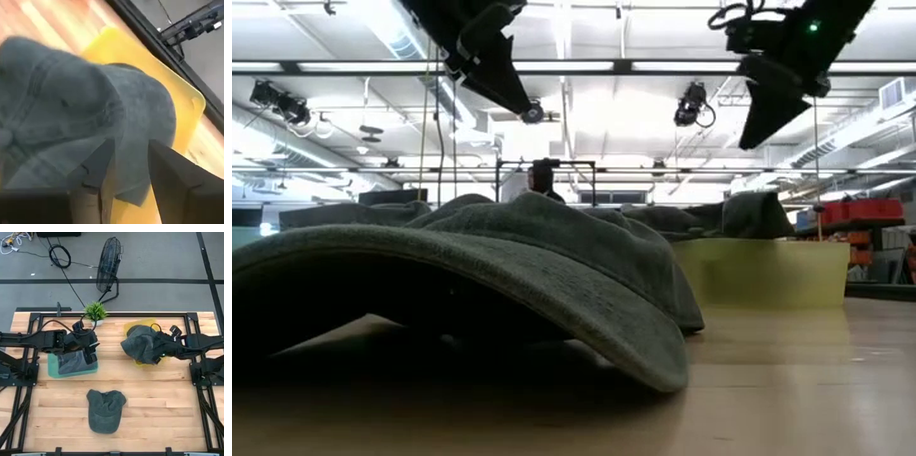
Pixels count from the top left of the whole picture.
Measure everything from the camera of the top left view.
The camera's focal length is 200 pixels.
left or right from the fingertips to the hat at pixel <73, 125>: left
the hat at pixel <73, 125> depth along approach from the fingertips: 8.0cm
